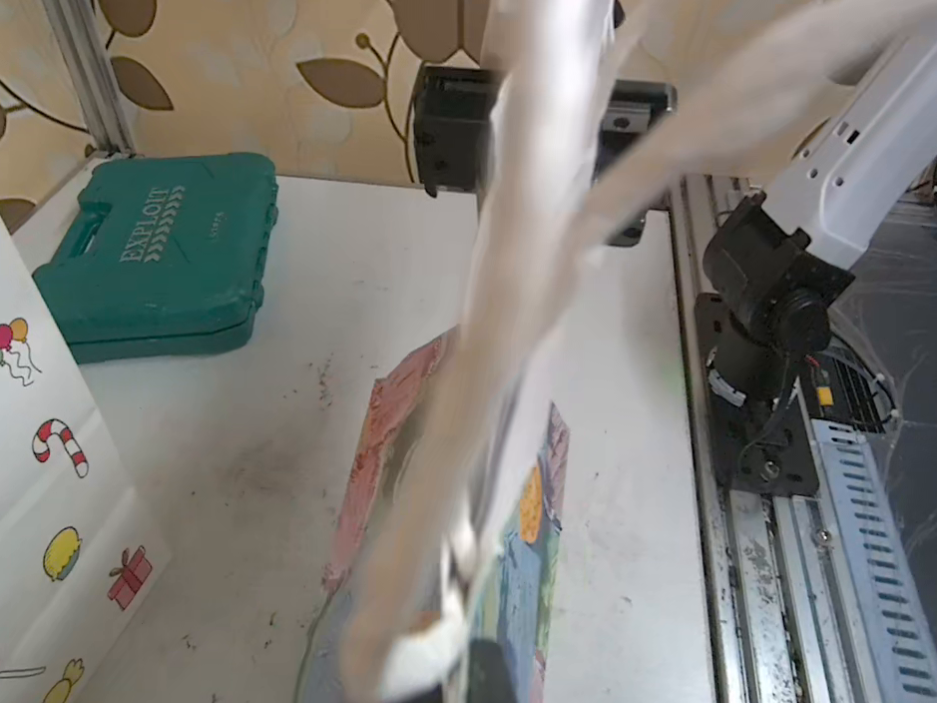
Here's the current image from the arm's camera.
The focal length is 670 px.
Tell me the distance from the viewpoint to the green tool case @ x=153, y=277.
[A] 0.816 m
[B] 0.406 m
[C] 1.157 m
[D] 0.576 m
D

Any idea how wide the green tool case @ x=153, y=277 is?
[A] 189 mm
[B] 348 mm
A

